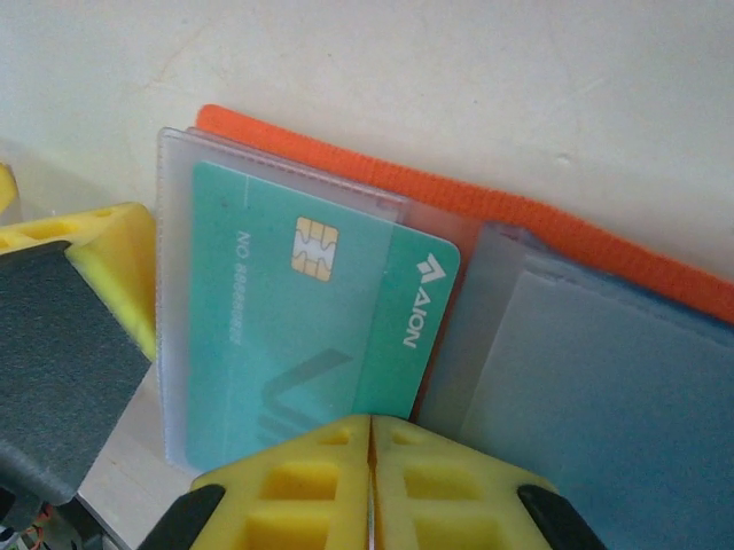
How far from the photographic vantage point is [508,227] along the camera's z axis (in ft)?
0.243

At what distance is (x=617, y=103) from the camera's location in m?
0.062

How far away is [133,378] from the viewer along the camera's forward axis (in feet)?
0.352

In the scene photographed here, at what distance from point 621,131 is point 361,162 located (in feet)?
0.143

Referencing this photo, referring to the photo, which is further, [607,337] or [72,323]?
[72,323]

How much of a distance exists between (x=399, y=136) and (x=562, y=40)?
0.030 meters

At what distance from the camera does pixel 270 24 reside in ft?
0.296

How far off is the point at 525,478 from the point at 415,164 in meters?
0.054

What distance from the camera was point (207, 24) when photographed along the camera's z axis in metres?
0.099

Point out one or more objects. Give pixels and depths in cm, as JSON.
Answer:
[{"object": "card holder", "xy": [482, 206], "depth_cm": 7.6}, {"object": "teal credit card", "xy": [298, 321], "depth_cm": 9.1}]

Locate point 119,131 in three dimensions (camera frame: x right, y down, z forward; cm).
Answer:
(-7.0, -4.1, 12.8)

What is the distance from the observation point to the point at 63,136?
0.146 m

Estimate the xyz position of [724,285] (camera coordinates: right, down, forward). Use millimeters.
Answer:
(49, 1, 61)

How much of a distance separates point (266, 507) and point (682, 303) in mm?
65

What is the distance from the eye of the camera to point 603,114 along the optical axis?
6.4 cm

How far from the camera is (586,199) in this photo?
6.8cm

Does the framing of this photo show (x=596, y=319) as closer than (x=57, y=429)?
Yes

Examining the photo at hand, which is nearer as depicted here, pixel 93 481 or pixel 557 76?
pixel 557 76
